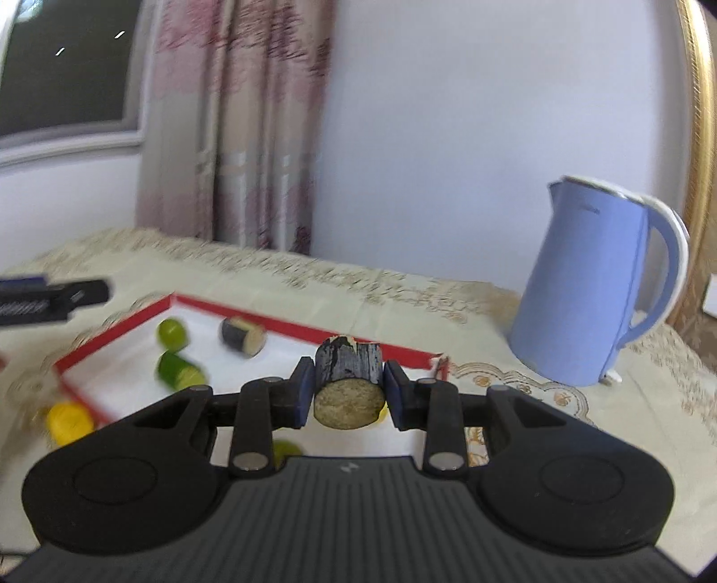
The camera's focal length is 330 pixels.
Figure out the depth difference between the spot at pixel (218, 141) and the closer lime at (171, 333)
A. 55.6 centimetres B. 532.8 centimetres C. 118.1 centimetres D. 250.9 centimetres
A
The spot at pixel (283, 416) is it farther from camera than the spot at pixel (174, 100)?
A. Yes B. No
B
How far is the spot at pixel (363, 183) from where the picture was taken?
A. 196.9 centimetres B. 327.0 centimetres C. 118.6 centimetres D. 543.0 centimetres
C
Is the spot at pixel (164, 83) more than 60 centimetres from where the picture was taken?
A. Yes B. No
A
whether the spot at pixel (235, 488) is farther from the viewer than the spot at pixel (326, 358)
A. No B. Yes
A
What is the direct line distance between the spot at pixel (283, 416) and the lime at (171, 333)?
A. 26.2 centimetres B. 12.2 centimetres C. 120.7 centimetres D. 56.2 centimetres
A
